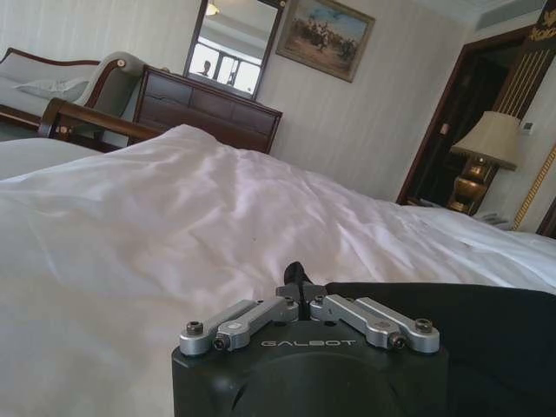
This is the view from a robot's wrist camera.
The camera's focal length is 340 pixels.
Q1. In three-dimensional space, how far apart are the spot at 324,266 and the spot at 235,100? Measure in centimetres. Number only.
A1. 258.6

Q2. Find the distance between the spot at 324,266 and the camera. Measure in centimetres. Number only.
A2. 48.8

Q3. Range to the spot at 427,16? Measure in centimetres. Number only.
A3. 329.0

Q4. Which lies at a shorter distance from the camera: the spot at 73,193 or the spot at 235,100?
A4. spot at 73,193

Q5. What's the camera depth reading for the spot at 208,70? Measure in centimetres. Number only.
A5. 314.6

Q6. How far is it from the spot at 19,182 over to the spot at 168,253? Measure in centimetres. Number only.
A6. 15.5

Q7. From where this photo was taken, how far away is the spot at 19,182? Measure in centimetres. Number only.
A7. 32.6

